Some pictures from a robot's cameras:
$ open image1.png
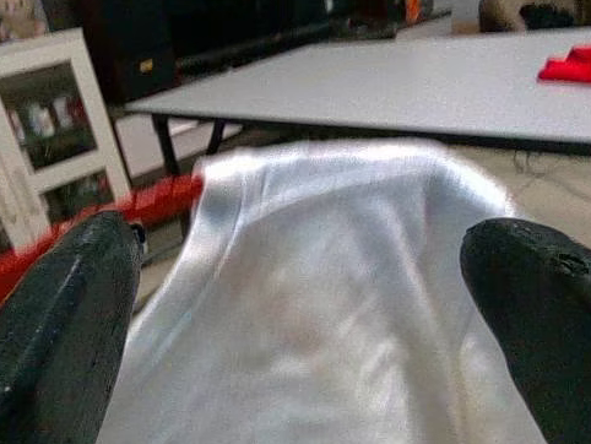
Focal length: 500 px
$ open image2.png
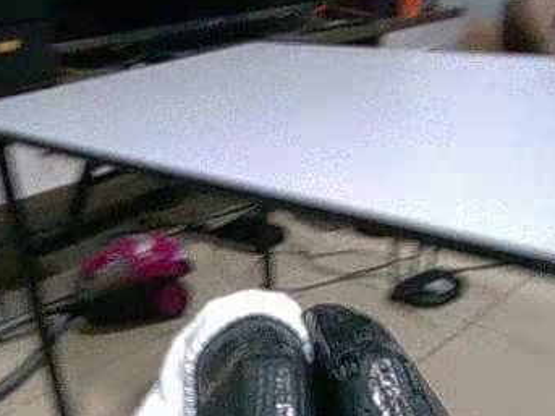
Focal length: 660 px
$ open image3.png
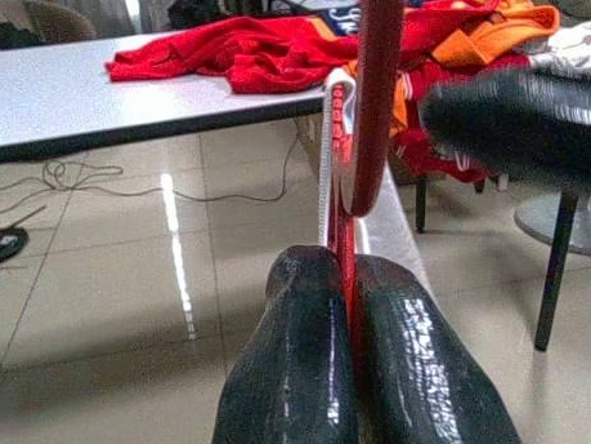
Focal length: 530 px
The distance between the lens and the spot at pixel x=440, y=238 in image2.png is 46.8 centimetres.
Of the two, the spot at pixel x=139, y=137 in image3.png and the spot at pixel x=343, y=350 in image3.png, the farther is the spot at pixel x=139, y=137 in image3.png.
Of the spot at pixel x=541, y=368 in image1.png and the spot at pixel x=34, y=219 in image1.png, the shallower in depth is the spot at pixel x=541, y=368 in image1.png.
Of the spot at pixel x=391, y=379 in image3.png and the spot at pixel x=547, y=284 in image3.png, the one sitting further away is the spot at pixel x=547, y=284 in image3.png.
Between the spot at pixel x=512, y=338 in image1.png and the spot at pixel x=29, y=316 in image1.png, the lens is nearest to the spot at pixel x=29, y=316 in image1.png.
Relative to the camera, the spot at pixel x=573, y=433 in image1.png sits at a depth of 7.9 centimetres.
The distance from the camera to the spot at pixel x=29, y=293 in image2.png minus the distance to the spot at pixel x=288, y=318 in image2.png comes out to 89.0 centimetres.
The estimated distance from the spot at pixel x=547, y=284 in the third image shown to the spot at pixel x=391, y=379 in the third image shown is 115.9 centimetres.
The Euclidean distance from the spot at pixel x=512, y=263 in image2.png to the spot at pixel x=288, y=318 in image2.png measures 38.2 centimetres.
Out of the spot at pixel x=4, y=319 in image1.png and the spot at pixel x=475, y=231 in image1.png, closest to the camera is the spot at pixel x=4, y=319 in image1.png.
